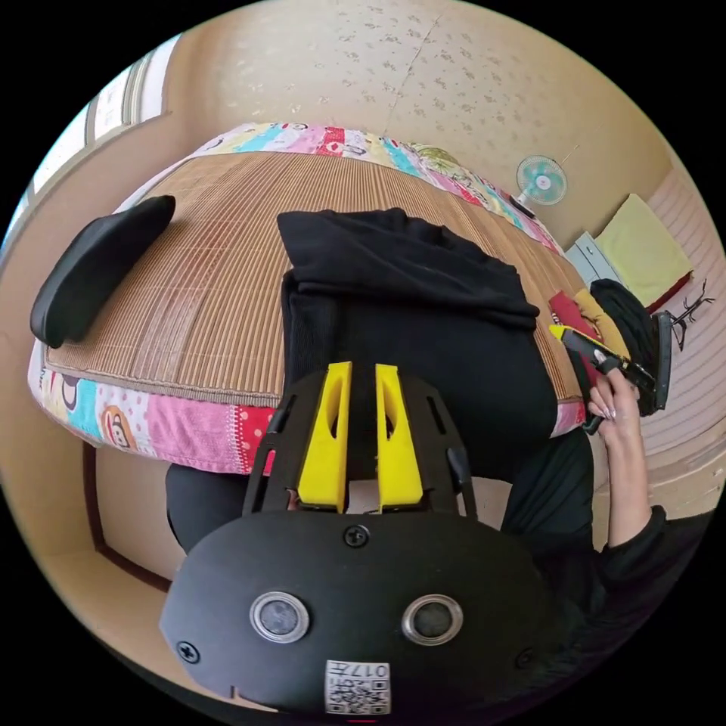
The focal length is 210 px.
how far away is the spot at pixel (277, 311) from the camera in this shot
Reply in plain English. Answer: The spot at pixel (277, 311) sits about 25.7 centimeters away.
Pick the farther one: the spot at pixel (307, 355) or the spot at pixel (495, 403). Reply in plain English. Answer: The spot at pixel (495, 403) is the more distant one.
what's the real distance the spot at pixel (247, 388) to the spot at pixel (393, 486)
Reply in plain English. Answer: That's roughly 20.1 centimeters.
Work out how far the spot at pixel (247, 388) is from the camera's viewpoint. Reply in plain English. Answer: 21.1 centimeters or so.
depth from camera for the spot at pixel (393, 486)
Reply in plain English. Answer: 6.5 centimeters or so.
